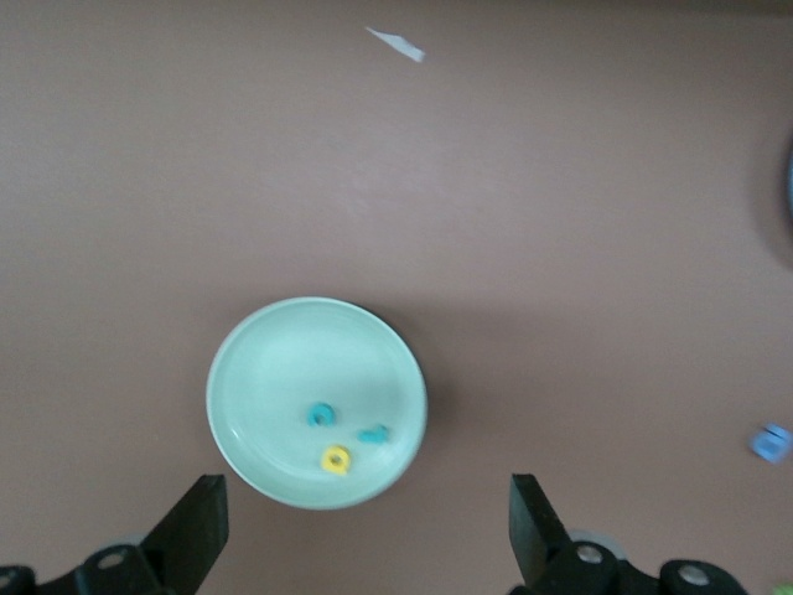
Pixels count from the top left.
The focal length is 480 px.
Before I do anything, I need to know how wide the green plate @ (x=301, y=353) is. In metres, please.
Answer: 0.197 metres
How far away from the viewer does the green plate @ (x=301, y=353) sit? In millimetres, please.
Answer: 449 millimetres
